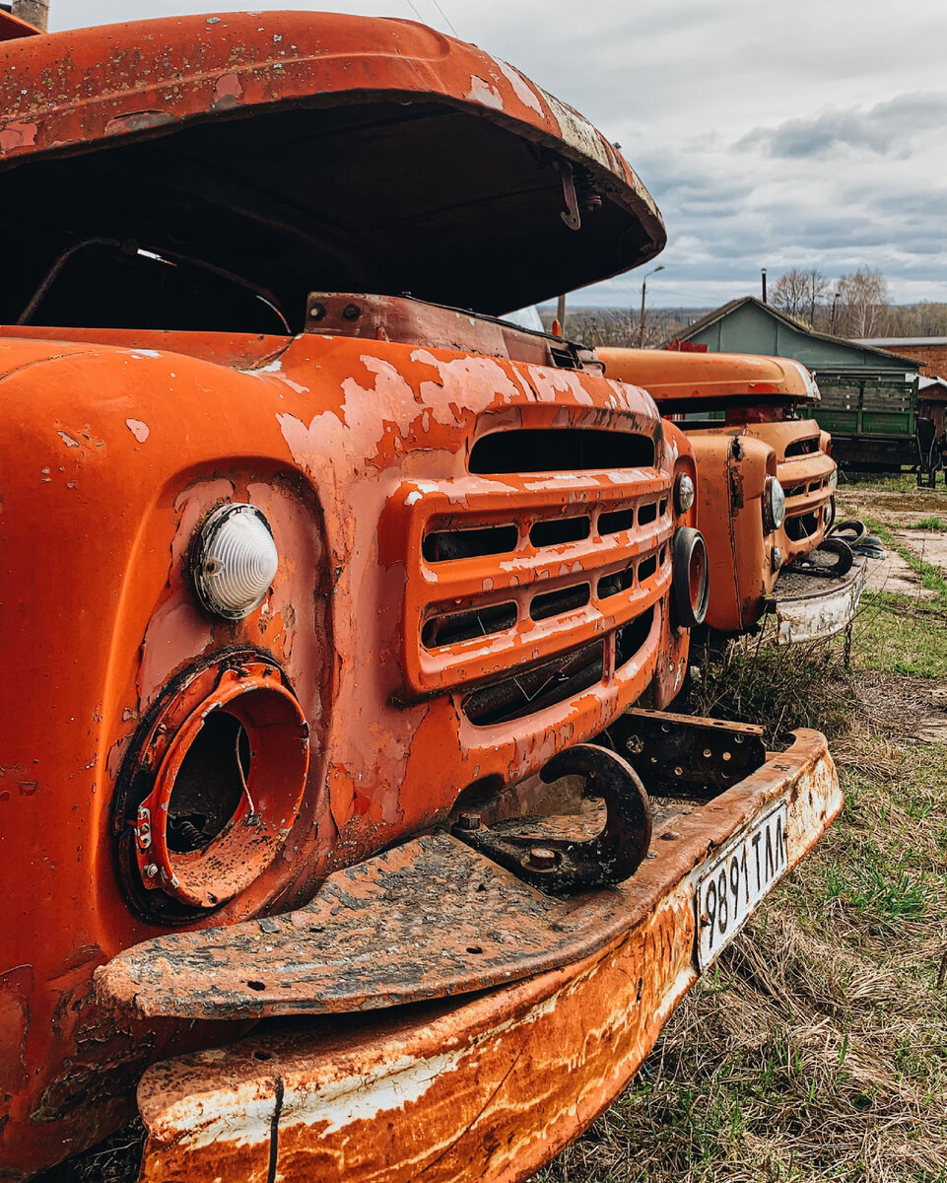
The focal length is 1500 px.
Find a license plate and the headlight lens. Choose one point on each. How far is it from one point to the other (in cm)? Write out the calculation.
License plate: at (739, 881), depth: about 200.4 cm
Headlight lens: at (235, 561), depth: about 147.2 cm
Difference in the image plane: about 72.1 cm
Depth difference = 200.4 - 147.2 = 53.2 cm
Total distance = sqrt(difference in the image plane^2 + depth difference^2) = sqrt(72.1^2 + 53.2^2) = 89.6 cm
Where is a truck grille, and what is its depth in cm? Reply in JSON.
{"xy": [531, 581], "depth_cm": 185.1}
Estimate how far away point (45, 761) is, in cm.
138.5
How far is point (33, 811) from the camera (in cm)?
138.4
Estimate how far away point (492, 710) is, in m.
1.932
